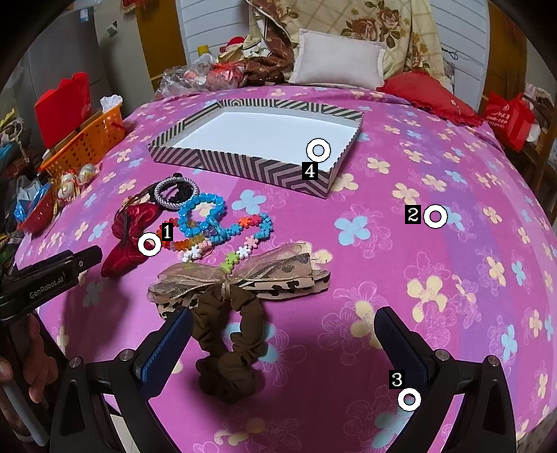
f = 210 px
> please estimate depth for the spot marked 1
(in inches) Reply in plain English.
Maybe 8.0 in.
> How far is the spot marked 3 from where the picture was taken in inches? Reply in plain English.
Looks like 4.2 in.
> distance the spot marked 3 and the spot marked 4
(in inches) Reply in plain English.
~12.5 in
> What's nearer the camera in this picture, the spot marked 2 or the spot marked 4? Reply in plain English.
The nearer one is the spot marked 2.
